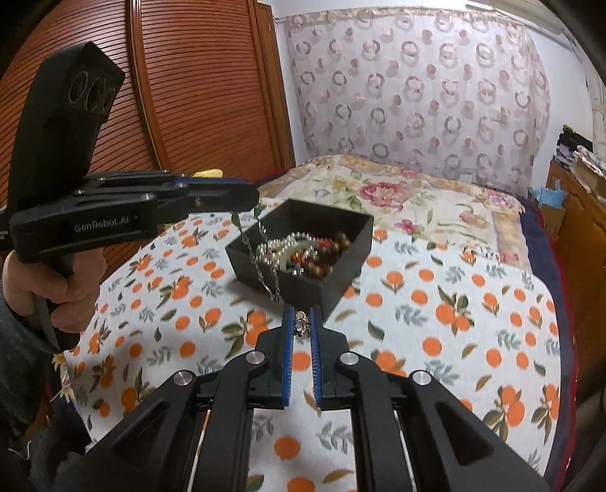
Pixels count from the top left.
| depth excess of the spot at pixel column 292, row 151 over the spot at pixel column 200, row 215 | 171.9 cm |
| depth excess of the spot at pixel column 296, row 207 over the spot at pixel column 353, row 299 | 8.0 cm |
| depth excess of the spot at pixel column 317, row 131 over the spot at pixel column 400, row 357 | 187.2 cm |
